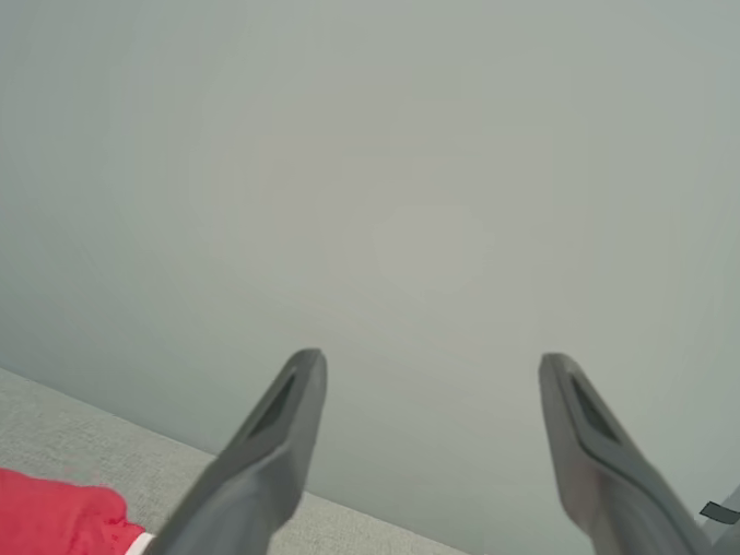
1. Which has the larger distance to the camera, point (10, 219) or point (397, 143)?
Probably point (10, 219).
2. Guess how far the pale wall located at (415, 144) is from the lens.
19 inches.
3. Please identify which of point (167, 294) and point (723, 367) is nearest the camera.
Point (723, 367) is the nearer one.
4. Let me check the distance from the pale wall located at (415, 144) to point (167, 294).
That's roughly 12 inches.
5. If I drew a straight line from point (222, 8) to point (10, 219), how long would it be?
Roughly 13 inches in a straight line.
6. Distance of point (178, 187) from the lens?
Maybe 21 inches.
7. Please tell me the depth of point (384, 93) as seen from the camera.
19 inches from the camera.
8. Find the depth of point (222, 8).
Maybe 19 inches.
